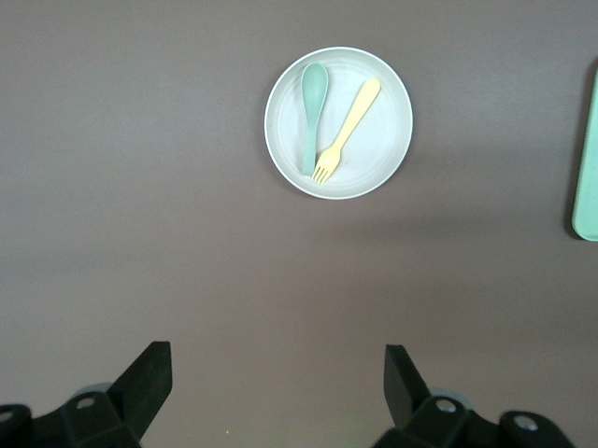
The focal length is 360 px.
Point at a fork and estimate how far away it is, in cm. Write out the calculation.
Position in the image: (329, 161)
Endpoints: (317, 181), (375, 79)
Apparent size = √((375 − 317)² + (181 − 79)²) = 117 px
Physical size ≈ 15.9 cm
Depth = focal length × physical size / apparent size = 360 × 15.9 / 117 = 48.9 cm
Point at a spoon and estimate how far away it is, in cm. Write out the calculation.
Position in the image: (314, 79)
Endpoints: (314, 63), (314, 168)
Apparent size = 168 − 63 = 105 px
Physical size ≈ 13.7 cm
Depth = focal length × physical size / apparent size = 360 × 13.7 / 105 = 47.0 cm
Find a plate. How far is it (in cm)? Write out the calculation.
Position in the image: (375, 149)
Endpoints: (338, 47), (338, 199)
Apparent size = 199 − 47 = 152 px
Physical size ≈ 20.2 cm
Depth = focal length × physical size / apparent size = 360 × 20.2 / 152 = 47.8 cm
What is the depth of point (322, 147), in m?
0.514
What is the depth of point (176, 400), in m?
0.610
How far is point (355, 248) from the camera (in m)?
0.547
